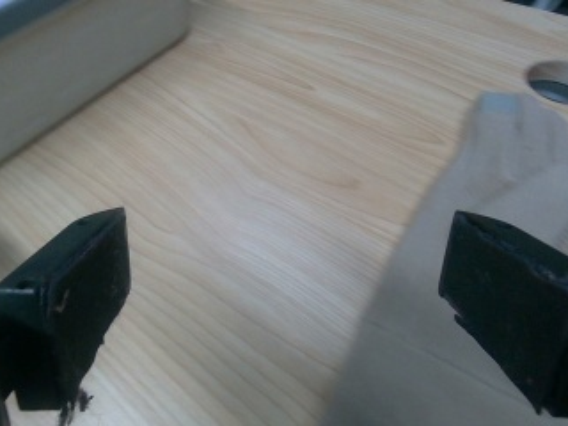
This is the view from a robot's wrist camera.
**distance camera the surface at (50, 167)
[cm]**
24.8 cm.

**What is the distance between the camera and the beige glove @ (510, 187)? [cm]**
23.6 cm.

**depth from camera for the surface at (45, 226)
[cm]**
22.2 cm.

